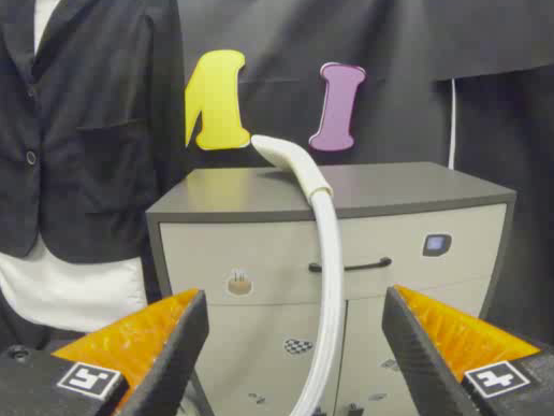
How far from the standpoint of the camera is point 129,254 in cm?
48.9

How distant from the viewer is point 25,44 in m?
0.41

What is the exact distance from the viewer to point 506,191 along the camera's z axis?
43.2 centimetres

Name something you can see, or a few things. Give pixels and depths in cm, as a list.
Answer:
- jacket (71, 110): 44.2 cm
- cabinet (263, 250): 42.4 cm

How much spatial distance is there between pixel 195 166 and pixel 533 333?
105.8cm

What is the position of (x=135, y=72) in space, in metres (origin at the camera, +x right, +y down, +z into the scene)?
(-0.214, -0.222, 0.456)

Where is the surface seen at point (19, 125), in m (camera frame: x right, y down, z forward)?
(-0.408, -0.130, 0.429)

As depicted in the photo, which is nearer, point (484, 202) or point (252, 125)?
point (484, 202)

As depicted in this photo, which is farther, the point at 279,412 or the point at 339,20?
the point at 339,20

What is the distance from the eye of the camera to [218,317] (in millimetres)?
453

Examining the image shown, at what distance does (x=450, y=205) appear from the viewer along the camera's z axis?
420 millimetres

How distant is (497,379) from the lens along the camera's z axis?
6.8cm

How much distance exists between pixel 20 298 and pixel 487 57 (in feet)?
3.73

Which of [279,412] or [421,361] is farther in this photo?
[279,412]

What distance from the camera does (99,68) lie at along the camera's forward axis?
0.44 meters

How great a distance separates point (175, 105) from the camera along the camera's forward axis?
0.53 meters

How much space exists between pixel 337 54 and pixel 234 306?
80.7 cm

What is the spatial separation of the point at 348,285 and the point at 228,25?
81.7cm
